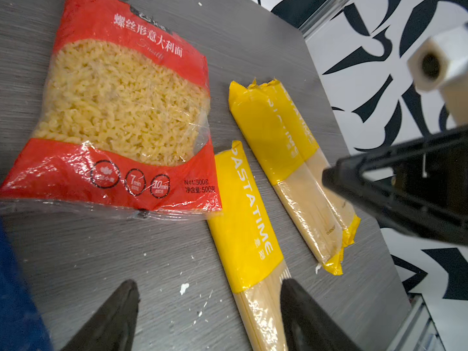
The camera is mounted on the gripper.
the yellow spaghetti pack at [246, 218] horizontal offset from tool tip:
4.7 cm to the right
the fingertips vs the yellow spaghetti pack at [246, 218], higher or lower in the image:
lower
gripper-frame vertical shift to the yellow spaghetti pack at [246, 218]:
7.2 cm down
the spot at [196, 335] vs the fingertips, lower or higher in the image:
lower
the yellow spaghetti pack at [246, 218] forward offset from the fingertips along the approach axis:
13.8 cm
